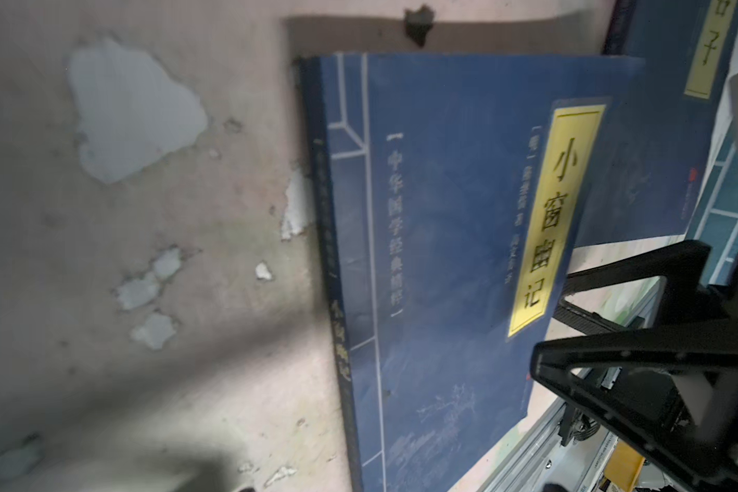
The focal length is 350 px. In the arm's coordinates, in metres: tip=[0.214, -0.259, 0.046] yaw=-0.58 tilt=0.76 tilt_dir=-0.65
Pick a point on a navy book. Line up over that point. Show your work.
Navy book: at (461, 147)
Where the gripper would land: (331, 417)
Error right in the image: about 0.044 m
Error up in the image: about 0.075 m
Image right, in the arm's axes = (cos(yaw), sin(yaw)) = (cos(-0.58), sin(-0.58)) = (0.836, -0.548)
Image up, in the arm's axes = (-sin(yaw), cos(yaw)) = (0.548, 0.836)
Move = error right * image right + error up * image up = 0.044 * (0.836, -0.548) + 0.075 * (0.548, 0.836) = (0.078, 0.039) m
Target = tip + move = (0.214, -0.259) + (0.078, 0.039) = (0.292, -0.220) m
Distance to move = sqrt(0.078^2 + 0.039^2) = 0.087 m
Already lined up (within 0.02 m)? 0.087 >= 0.02, so no
